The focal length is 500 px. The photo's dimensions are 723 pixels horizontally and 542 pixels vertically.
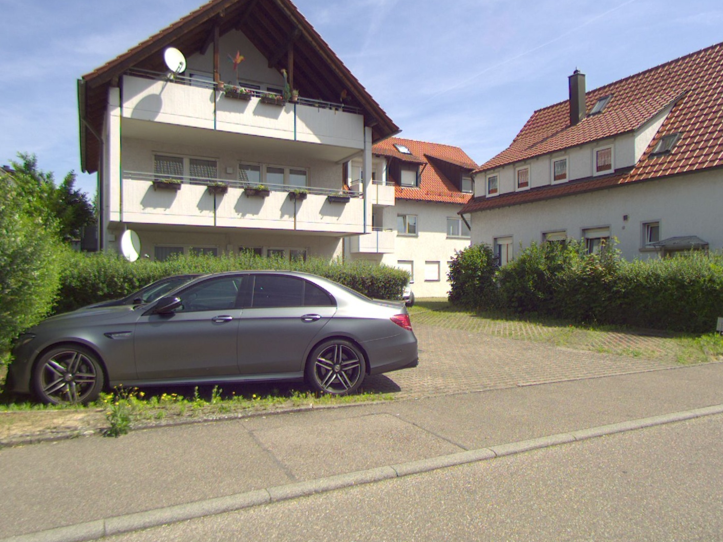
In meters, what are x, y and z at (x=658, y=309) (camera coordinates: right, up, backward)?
(7.67, -0.95, -13.32)

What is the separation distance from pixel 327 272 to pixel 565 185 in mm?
9639

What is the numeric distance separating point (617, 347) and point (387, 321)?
6120mm

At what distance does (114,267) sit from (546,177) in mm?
15486

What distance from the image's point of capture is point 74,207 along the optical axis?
22.4m

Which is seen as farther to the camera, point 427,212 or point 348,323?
point 427,212

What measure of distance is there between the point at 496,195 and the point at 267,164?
9.86 metres

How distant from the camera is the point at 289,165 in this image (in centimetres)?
1821

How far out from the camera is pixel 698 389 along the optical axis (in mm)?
6725

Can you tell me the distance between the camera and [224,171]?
16931mm

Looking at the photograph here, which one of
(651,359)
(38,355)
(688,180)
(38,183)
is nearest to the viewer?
(38,355)

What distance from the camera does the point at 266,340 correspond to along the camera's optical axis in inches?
226

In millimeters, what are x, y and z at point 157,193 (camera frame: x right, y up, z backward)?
(-5642, 2055, -13761)

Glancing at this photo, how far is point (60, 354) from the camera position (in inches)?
213

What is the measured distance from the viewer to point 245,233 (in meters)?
17.3

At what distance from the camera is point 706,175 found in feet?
48.0

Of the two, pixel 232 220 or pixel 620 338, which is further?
pixel 232 220

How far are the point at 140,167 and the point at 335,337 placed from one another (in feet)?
40.7

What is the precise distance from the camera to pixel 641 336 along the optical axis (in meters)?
11.7

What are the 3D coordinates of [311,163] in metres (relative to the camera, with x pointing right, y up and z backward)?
(-1.85, 3.81, -18.57)

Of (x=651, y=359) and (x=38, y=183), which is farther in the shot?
(x=38, y=183)

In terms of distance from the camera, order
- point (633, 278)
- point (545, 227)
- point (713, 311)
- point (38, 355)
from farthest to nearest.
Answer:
point (545, 227) → point (633, 278) → point (713, 311) → point (38, 355)

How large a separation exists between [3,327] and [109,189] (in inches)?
342
